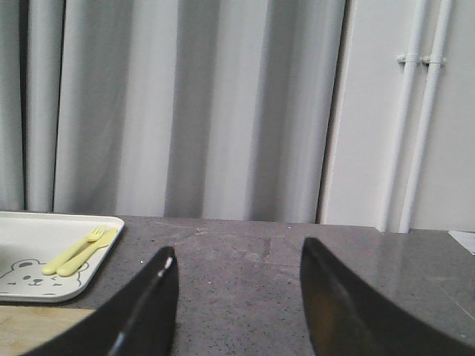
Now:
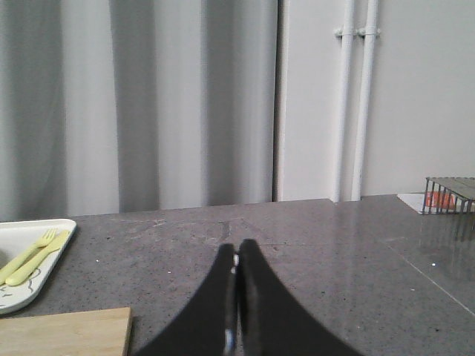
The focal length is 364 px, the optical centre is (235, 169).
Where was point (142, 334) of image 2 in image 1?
[181, 342]
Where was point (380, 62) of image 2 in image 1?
[443, 92]
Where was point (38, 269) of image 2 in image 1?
[86, 263]
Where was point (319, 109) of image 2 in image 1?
[374, 134]
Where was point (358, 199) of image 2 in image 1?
[406, 231]
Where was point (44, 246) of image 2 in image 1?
[94, 241]
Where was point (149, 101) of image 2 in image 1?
[204, 112]
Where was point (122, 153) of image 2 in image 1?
[173, 159]
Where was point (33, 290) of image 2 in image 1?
[81, 283]
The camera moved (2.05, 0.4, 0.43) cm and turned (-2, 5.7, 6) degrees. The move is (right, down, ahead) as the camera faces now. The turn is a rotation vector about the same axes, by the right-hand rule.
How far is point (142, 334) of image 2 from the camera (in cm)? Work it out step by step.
Same point in image 1: (181, 342)
Lens distortion: small
Without the rotation = (181, 342) rotated by (2, -5.7, -6) degrees = (162, 336)
Parallax in x = 162 - 142 = 20 px
Pixels from centre = 162 - 235 = -73 px
Depth = (focal length * move right - pixels from centre * move ahead) / parallax = (364 * 2.05 - (-73) * 0.43) / 20 = (746.2 - (-31.39)) / 20 = 777.59 / 20 = 38.9 cm
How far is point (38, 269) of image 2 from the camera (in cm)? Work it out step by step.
Same point in image 1: (86, 263)
Lens distortion: small
Without the rotation = (86, 263) rotated by (2, -5.7, -6) degrees = (54, 271)
Parallax in x = 54 - 38 = 16 px
Pixels from centre = 54 - 235 = -181 px
Depth = (focal length * move right - pixels from centre * move ahead) / parallax = (364 * 2.05 - (-181) * 0.43) / 16 = (746.2 - (-77.83)) / 16 = 824.03 / 16 = 51.5 cm
